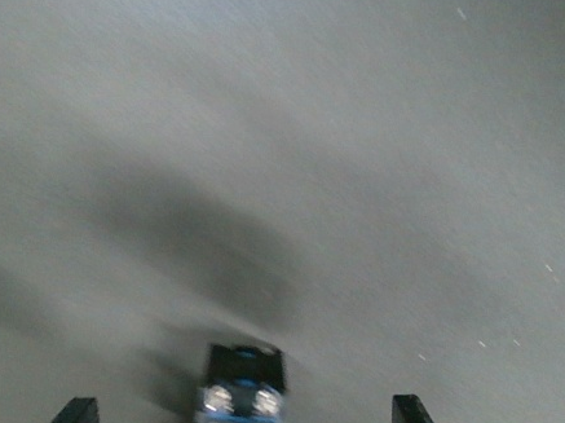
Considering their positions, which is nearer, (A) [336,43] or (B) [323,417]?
(A) [336,43]

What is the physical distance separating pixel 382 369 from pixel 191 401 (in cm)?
7.9

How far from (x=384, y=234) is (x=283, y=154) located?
48 mm

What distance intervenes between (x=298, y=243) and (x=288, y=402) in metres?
0.070

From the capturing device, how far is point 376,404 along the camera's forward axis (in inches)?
8.10

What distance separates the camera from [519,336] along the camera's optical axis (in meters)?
0.200

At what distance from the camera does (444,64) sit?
0.170 m

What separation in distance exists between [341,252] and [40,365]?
0.416 ft

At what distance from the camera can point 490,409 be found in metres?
0.209

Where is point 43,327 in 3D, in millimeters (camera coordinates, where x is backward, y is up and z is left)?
(-190, -45, 92)

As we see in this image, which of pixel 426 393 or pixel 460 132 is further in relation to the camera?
pixel 426 393

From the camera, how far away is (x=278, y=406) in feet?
0.547

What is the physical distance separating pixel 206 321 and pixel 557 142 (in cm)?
14.4

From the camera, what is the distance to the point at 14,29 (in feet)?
0.527

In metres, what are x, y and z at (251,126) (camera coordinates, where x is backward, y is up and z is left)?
(-0.172, 0.029, 0.011)

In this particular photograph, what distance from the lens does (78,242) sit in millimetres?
181

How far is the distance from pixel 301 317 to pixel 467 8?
0.401ft

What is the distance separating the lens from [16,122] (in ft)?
0.552

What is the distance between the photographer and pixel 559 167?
0.181 meters

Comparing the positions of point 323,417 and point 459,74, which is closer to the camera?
point 459,74

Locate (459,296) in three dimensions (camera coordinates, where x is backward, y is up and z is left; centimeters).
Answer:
(-19.4, -3.3, -6.9)
